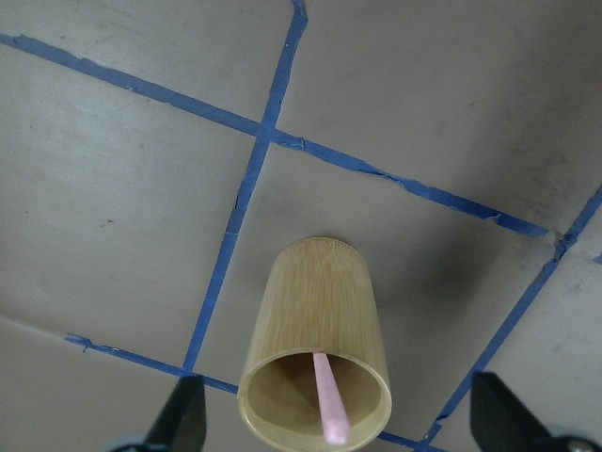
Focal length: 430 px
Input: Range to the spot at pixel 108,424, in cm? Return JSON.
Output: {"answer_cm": 43.5}
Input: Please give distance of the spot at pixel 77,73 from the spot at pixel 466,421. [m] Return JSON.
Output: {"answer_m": 0.432}
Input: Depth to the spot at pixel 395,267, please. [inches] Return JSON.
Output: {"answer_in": 13.4}
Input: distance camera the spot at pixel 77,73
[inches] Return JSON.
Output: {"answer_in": 11.6}
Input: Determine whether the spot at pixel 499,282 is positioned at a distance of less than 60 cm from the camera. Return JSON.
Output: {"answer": true}
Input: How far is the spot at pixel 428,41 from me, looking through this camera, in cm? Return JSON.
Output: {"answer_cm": 27.3}
